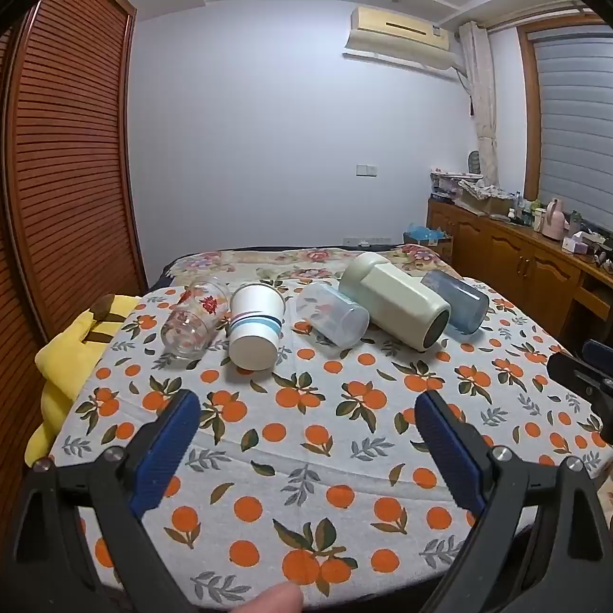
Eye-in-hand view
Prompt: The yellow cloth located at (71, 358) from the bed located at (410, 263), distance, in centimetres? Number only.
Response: 140.4

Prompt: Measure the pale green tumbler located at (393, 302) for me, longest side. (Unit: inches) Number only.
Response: 5.8

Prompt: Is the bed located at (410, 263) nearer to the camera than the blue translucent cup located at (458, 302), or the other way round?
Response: blue translucent cup

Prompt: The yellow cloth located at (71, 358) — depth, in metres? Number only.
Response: 0.395

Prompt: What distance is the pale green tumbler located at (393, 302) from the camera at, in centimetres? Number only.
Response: 33.0

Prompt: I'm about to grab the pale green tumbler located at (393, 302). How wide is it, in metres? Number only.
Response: 0.076

